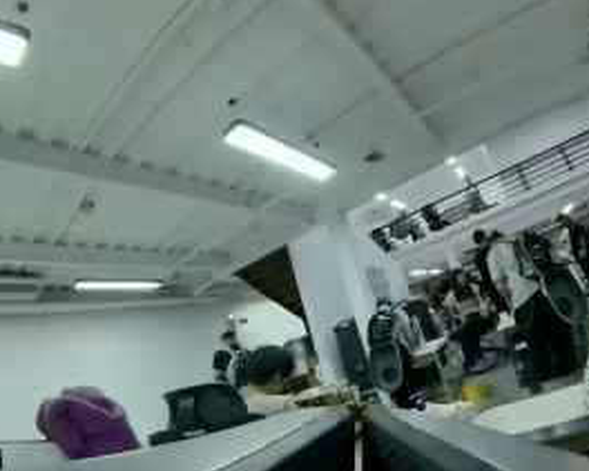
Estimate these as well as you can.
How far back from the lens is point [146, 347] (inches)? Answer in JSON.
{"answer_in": 181.8}
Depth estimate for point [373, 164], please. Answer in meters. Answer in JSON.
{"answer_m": 3.791}
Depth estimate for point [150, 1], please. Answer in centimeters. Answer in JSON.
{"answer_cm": 145.5}
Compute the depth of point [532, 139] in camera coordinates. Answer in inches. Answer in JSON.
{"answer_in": 189.6}
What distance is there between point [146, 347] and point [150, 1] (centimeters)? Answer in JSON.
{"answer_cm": 438.4}
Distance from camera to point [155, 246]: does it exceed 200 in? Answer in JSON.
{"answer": false}
